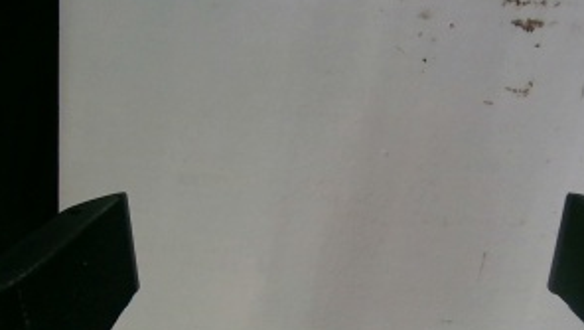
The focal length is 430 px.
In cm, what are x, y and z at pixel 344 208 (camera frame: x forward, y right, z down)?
(23.4, 2.9, 2.4)

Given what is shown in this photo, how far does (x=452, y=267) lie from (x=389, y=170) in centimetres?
6.8

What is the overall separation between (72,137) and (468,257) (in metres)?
0.23

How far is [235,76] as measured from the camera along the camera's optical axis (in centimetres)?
22.4

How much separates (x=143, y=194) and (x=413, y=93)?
6.06 inches

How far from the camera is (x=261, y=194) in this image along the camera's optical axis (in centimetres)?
23.3

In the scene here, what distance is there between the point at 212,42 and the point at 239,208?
3.45 inches

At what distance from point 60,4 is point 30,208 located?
0.11m

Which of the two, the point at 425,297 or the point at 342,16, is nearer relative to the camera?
the point at 342,16

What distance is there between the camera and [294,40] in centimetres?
22.2

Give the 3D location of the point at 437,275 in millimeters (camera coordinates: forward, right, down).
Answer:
(240, 83, 63)

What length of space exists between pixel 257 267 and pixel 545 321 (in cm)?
17.2

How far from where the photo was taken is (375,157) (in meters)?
0.23

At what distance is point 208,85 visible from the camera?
0.23 metres

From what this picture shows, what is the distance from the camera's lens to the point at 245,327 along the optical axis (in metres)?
0.24

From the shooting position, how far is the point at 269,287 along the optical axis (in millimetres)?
240

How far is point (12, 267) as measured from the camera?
0.212 ft

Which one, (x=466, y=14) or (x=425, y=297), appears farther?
(x=425, y=297)

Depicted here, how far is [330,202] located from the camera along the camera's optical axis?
0.23m

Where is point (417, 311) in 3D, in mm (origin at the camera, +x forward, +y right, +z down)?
(242, 72, 84)
